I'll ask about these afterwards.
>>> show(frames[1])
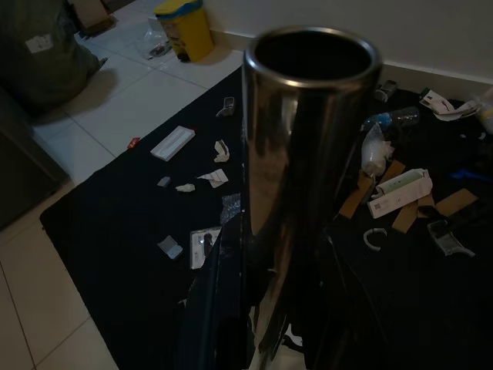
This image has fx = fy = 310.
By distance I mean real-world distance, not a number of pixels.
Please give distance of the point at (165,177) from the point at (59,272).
0.414 m
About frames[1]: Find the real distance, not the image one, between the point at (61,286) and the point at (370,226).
0.834 m
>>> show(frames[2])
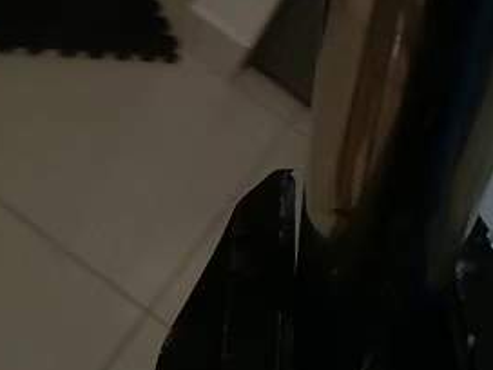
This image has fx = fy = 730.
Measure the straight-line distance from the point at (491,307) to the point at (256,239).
0.026 m
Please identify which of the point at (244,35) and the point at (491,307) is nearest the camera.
the point at (491,307)
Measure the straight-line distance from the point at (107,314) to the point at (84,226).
0.122 m
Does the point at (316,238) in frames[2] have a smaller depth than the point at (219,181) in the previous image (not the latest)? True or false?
true
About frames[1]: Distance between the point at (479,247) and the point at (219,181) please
0.664 m
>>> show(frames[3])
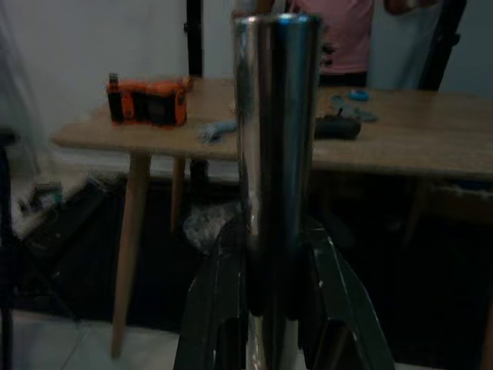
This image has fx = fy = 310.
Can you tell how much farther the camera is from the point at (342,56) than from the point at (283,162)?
0.860 m
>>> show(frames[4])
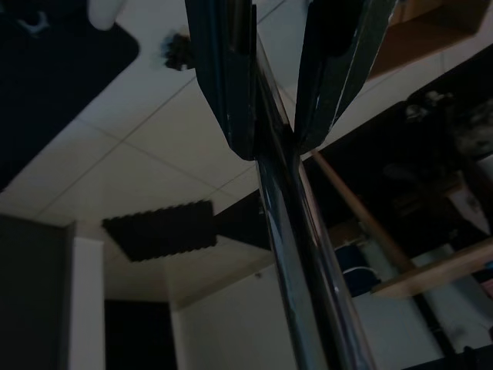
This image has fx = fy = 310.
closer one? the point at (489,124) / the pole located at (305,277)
the pole located at (305,277)
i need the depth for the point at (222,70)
0.069 m
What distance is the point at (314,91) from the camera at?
0.076 m
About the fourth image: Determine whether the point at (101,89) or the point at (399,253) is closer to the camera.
the point at (101,89)
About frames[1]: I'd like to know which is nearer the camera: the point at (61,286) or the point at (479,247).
the point at (479,247)
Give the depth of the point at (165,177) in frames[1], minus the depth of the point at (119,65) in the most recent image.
0.243 m
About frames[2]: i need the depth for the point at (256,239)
0.082 m
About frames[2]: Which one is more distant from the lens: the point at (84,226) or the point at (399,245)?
the point at (84,226)
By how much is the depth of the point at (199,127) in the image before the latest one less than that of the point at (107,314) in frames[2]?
0.279 m
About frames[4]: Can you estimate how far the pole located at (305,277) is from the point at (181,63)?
0.793 m
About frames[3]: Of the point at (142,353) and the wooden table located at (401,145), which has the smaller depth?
the wooden table located at (401,145)
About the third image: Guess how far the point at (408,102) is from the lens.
0.821 m
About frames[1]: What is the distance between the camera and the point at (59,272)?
0.878 m
